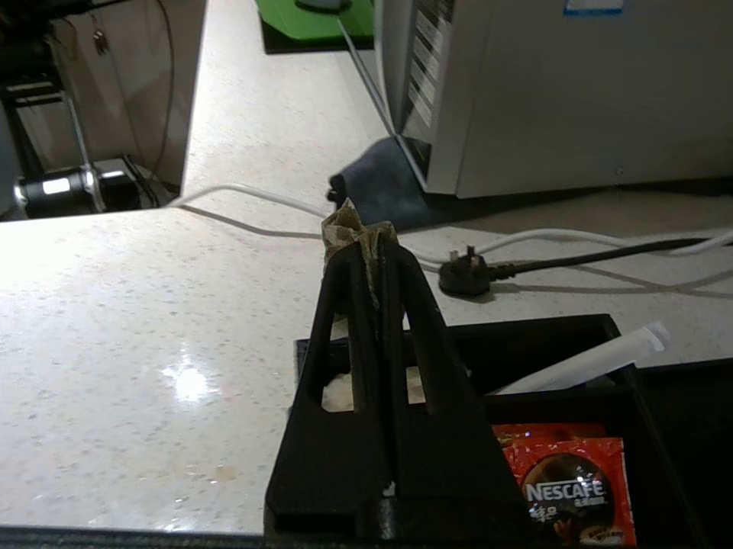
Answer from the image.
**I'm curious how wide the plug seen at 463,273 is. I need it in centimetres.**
~3.8 centimetres.

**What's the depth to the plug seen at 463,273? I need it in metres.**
~0.371 metres.

